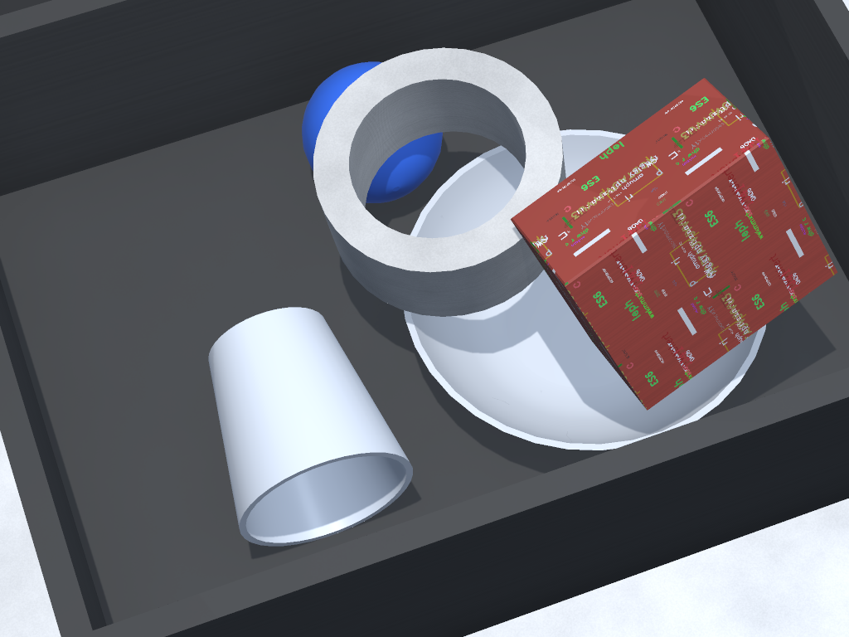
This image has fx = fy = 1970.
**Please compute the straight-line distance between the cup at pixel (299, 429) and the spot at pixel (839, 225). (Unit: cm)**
28.2

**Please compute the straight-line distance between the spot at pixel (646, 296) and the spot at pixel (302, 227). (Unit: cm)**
21.9

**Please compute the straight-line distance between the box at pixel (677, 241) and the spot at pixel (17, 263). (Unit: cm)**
33.6

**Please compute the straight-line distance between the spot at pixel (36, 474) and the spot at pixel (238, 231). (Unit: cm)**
22.2

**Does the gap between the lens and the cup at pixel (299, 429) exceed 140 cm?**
no

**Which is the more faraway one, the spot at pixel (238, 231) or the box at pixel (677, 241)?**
spot at pixel (238, 231)

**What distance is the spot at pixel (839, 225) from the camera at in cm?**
92.2

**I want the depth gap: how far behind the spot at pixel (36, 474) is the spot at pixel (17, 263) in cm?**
18.1

